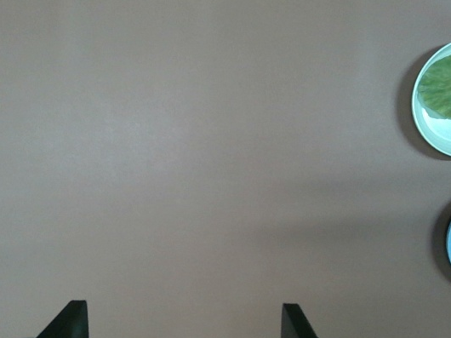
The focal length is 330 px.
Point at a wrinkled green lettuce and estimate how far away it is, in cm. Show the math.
Pixel: (446, 88)
Opposite edges: (446, 56), (446, 117)
Apparent size = 117 - 56 = 61 px
Actual size ≈ 10.0 cm
Distance from the camera = focal length * actual size / apparent size = 330 * 10.0 / 61 = 54.1 cm
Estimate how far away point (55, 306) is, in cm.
64.1
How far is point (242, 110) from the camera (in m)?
0.58
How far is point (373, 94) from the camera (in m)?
0.57
